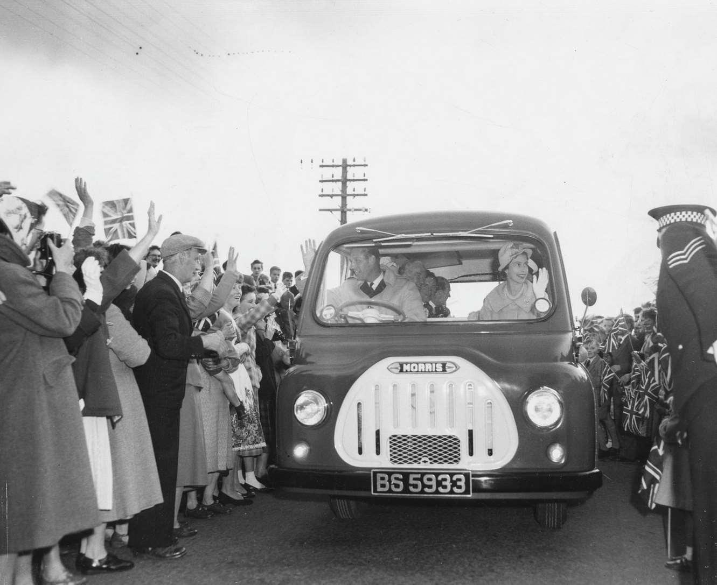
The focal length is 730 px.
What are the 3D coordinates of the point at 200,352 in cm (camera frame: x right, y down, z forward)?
(-100, 38, 464)

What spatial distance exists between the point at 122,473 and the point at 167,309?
1.03 m

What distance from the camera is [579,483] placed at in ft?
13.9

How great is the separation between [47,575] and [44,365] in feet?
3.99

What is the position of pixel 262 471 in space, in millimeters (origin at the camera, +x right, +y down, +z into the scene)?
(-972, 1813, 7430)

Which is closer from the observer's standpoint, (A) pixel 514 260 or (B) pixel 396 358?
(B) pixel 396 358

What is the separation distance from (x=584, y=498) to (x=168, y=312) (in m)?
2.78

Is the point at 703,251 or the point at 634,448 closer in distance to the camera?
the point at 703,251

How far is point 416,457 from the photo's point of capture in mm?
4328

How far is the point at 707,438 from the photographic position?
3074 millimetres

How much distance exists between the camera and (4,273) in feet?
11.0

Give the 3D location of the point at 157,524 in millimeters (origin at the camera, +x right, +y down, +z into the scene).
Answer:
(-1254, 1449, 4574)

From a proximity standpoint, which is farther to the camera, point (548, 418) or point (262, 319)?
point (262, 319)

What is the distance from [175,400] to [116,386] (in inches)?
20.2

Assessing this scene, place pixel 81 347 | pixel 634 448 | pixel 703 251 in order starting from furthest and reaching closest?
pixel 634 448
pixel 81 347
pixel 703 251

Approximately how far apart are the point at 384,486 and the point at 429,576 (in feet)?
1.82

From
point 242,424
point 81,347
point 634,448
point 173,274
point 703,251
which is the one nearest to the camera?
point 703,251

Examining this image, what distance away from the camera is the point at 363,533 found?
5172mm

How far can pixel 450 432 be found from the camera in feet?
14.1

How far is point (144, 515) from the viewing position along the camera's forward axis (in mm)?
4574

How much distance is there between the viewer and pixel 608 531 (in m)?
5.23

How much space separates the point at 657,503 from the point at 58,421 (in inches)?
130

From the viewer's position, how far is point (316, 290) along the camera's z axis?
5.49 metres
